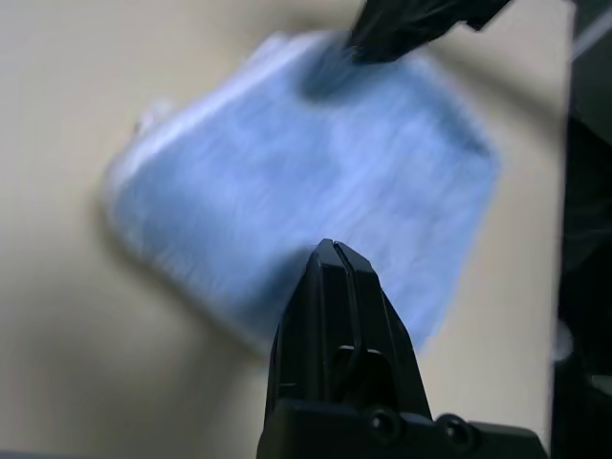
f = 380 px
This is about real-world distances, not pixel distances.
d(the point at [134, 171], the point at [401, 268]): 11.3 cm.
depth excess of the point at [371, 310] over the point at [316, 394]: 2.2 cm.
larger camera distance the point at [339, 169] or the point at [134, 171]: The point at [339, 169].
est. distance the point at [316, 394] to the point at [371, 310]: 2.8 cm.
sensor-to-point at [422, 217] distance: 17.9 cm.
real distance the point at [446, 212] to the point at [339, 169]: 5.7 cm.
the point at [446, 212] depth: 18.5 cm.
